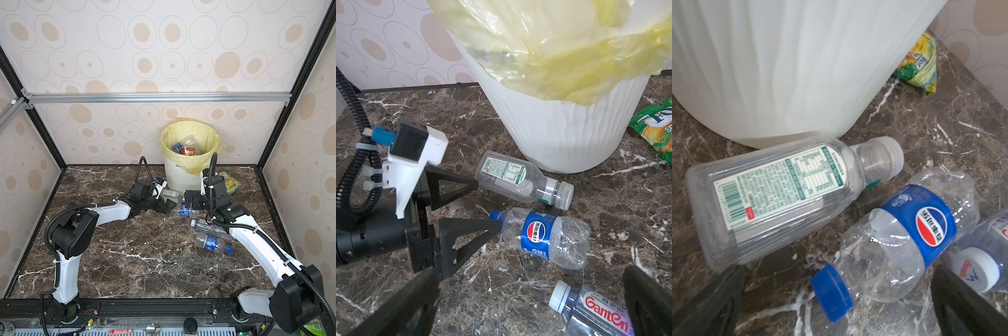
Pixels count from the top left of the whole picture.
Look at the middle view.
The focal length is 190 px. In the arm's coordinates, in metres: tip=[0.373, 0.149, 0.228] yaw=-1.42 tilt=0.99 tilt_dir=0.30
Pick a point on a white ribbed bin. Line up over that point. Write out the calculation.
White ribbed bin: pixel (568, 132)
Going straight down, the gripper lands at: (560, 278)
Offset right in the picture ≈ 0.030 m
Offset up in the picture ≈ 0.143 m
Picture right, in the arm's axes = (cos(yaw), sin(yaw)) = (cos(-1.42), sin(-1.42)) = (0.150, -0.989)
Picture up, in the arm's axes = (-sin(yaw), cos(yaw)) = (0.989, 0.150)
Move = offset right · picture right + offset up · picture up = 0.030 · (0.150, -0.989) + 0.143 · (0.989, 0.150) = (0.146, -0.008) m
Goal = tip + move = (0.373, 0.149) + (0.146, -0.008) = (0.519, 0.141) m
Length of the move = √(0.146² + (-0.008)²) = 0.146 m
Already lined up (within 0.02 m)? 0.146 ≥ 0.02, so no
